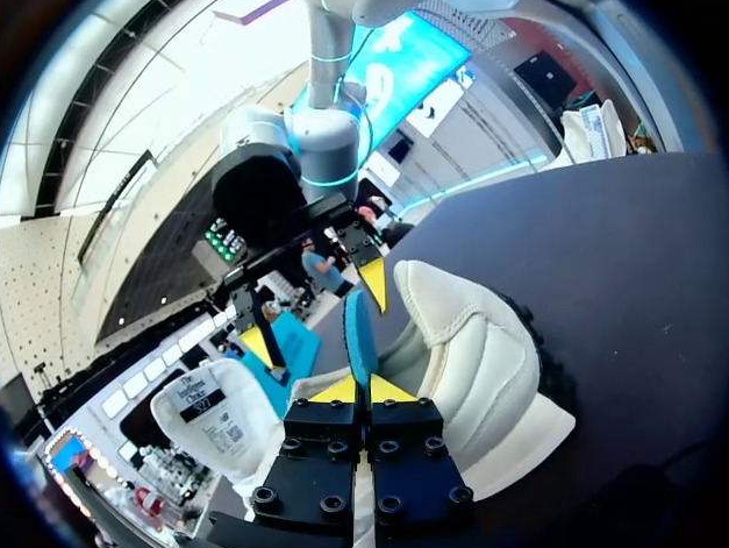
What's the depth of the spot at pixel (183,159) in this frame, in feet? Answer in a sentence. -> I'd say 13.7 feet.
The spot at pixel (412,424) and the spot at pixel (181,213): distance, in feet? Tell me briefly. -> 22.3 feet
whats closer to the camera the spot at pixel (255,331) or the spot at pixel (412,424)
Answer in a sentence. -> The spot at pixel (412,424) sits closer.
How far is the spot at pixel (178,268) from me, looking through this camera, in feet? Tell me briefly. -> 18.7 feet from the camera.
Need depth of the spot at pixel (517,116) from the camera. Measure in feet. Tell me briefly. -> Roughly 4.0 feet.
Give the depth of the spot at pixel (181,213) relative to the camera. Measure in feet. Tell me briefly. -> Looks like 15.8 feet.
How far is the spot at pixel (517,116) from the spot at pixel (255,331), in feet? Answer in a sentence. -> They're about 6.4 feet apart.
